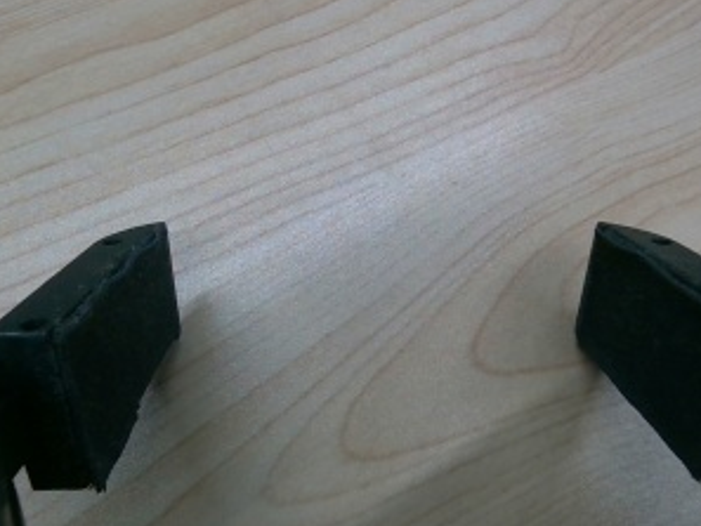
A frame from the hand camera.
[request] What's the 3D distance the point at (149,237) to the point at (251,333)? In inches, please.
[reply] Roughly 1.1 inches
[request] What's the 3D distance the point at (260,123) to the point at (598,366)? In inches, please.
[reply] Roughly 3.5 inches
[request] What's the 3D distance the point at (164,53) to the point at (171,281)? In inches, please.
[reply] Roughly 2.8 inches
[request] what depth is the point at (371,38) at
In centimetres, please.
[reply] Roughly 13.4 centimetres
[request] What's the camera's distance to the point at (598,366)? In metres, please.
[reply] Roughly 0.099 metres
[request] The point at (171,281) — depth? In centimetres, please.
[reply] Roughly 8.9 centimetres
